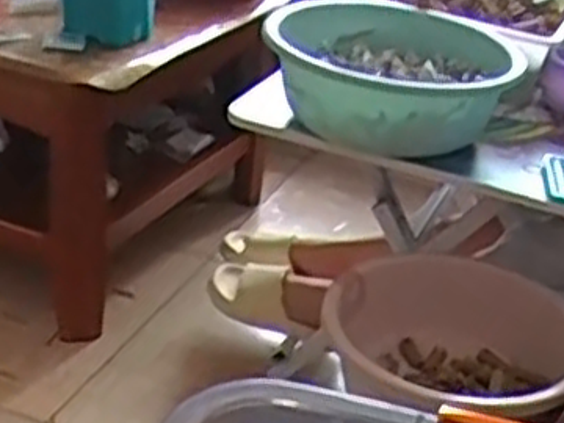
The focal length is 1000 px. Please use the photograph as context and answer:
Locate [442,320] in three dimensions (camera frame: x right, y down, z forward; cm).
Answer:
(22.1, 15.0, 136.7)

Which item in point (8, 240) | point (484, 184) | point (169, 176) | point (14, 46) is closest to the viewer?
point (484, 184)

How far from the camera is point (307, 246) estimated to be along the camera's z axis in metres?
1.797

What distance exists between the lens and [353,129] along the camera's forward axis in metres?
1.299

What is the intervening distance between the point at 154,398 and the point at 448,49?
74.9 centimetres

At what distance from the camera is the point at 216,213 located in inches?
89.10

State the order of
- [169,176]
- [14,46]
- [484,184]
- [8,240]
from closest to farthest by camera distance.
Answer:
1. [484,184]
2. [14,46]
3. [8,240]
4. [169,176]

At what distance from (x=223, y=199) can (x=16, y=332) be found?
0.653 m

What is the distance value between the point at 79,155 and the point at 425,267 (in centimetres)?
61.2

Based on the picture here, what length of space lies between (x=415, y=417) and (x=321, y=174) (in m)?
1.999

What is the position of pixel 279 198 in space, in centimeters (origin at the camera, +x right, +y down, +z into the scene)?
(-0.5, -3.0, 228.7)

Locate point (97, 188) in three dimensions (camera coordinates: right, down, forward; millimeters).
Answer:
(-305, -38, 1683)

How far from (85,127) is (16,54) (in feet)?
0.639

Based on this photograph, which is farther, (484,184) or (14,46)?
(14,46)

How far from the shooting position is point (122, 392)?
1642mm

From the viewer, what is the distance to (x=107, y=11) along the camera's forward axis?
1673 millimetres

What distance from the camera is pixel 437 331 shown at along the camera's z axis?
1.373m

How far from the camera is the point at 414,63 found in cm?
142.3

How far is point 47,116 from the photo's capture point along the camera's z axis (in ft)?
5.213

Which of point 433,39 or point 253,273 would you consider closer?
point 433,39

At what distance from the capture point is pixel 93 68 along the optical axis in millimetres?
1629

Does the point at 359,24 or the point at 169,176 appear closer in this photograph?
the point at 359,24

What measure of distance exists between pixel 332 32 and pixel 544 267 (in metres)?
0.471
